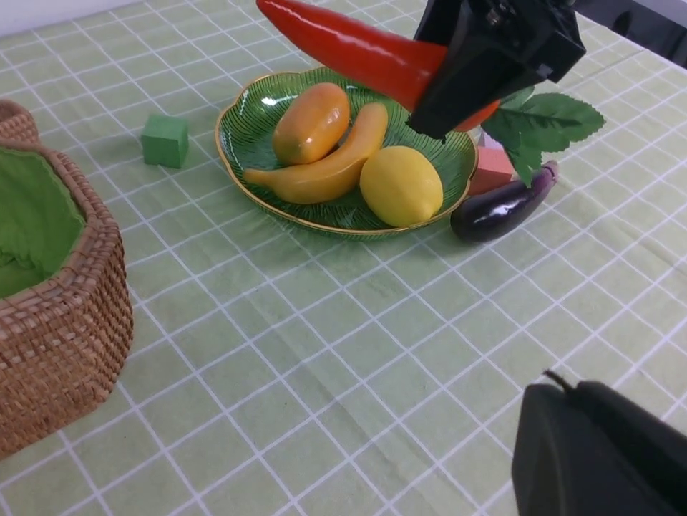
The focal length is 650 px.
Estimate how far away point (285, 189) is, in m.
0.58
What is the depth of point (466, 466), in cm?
46.1
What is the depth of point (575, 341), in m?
0.56
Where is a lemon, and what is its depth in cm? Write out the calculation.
Pixel: (403, 185)
Edges: (378, 152), (424, 222)
Apparent size = sqrt((424 - 378)**2 + (222 - 152)**2) = 84 px
True size ~ 7.2 cm
Distance = focal length * true size / apparent size = 650 * 7.2 / 84 = 55.7 cm
